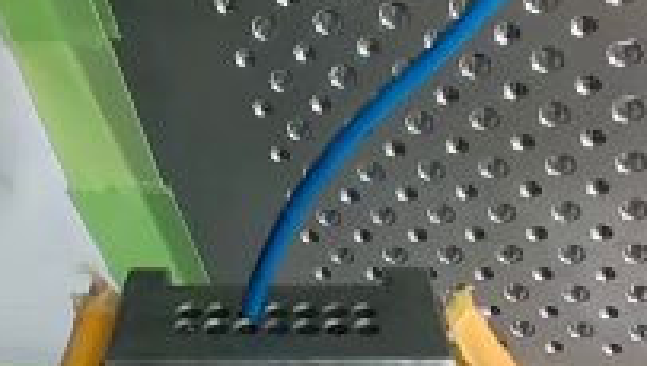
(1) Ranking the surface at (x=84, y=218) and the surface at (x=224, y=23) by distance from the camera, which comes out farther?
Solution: The surface at (x=84, y=218) sits farther back.
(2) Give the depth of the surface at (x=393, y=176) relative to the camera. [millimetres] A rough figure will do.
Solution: It's about 327 millimeters away.
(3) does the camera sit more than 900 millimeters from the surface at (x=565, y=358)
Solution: No
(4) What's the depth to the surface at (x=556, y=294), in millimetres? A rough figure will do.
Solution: The surface at (x=556, y=294) sits about 349 millimeters away.
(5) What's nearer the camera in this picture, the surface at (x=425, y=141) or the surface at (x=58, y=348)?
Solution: The surface at (x=425, y=141).
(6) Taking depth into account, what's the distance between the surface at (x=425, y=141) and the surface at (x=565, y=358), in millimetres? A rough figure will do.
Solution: I'd say 116 millimeters.
